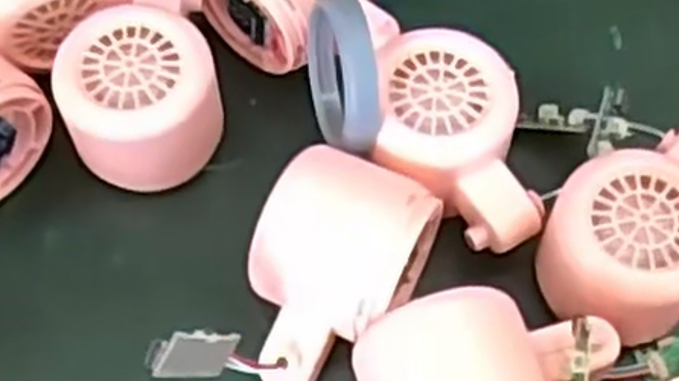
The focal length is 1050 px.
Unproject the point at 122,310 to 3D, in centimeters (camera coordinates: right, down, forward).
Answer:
(-8.0, 4.4, 38.8)

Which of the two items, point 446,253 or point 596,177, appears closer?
point 596,177

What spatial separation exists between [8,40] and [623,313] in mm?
248

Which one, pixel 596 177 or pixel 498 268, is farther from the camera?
pixel 498 268

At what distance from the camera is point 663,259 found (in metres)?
0.345

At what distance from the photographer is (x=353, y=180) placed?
35.2cm

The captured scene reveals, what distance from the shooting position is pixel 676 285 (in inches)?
13.60

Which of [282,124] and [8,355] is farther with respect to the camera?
[282,124]

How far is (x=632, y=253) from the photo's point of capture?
34.5 centimetres

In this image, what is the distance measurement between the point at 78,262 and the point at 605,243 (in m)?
0.193

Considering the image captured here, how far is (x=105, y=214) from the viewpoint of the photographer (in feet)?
1.326

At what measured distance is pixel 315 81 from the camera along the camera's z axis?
40.1 cm

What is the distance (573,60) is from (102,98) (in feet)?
0.639

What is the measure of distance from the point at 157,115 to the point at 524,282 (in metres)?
0.150

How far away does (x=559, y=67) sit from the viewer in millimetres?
437

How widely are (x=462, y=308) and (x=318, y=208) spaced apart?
57mm

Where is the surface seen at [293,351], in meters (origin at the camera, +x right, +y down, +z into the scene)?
(-0.016, 0.054, 0.351)

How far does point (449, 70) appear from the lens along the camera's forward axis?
0.379 meters

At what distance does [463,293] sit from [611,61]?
14.9cm

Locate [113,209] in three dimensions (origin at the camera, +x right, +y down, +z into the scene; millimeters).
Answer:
(-87, 7, 405)

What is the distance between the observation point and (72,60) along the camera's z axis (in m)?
0.380
